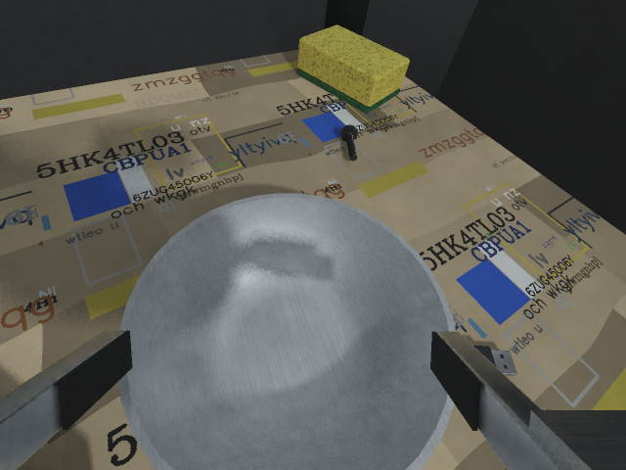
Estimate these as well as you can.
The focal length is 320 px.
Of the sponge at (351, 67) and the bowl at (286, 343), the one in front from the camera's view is the bowl.
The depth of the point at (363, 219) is 17.1 centimetres.
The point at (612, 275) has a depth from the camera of 22.2 centimetres.
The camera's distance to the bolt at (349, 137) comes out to 26.5 centimetres.
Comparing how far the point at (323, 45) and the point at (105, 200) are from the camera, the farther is the point at (323, 45).
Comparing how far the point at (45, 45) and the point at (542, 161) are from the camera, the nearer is the point at (542, 161).
